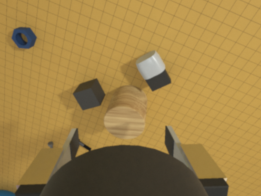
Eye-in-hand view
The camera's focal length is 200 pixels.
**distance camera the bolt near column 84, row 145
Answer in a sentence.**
The depth is 0.275 metres.

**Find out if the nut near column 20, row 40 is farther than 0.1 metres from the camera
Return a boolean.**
true

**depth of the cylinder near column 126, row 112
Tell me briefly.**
Somewhere near 0.187 metres.

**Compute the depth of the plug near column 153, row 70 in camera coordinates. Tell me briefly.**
0.187 metres or so.

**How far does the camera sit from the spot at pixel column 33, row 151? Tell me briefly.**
Somewhere near 0.305 metres.

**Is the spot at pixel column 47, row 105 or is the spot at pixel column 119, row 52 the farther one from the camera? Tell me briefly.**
Probably the spot at pixel column 47, row 105.

